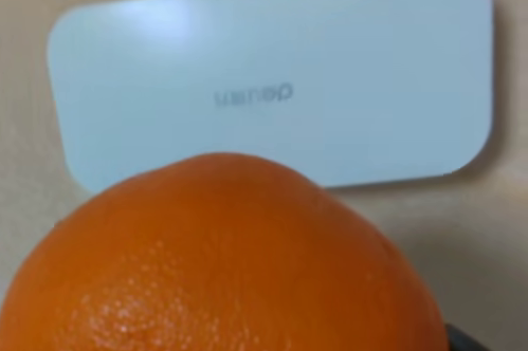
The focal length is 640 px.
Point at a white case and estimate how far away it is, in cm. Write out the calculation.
Location: (274, 84)
Edges: (56, 109), (492, 58)
Apparent size = √((492 − 56)² + (109 − 58)²) = 439 px
Real size ≈ 13.1 cm
Distance = focal length × real size ÷ apparent size = 640 × 13.1 ÷ 439 = 19.1 cm
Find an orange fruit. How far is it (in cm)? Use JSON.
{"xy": [216, 321], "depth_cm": 7.9}
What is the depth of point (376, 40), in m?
0.183
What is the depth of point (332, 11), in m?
0.182
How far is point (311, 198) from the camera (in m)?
0.091
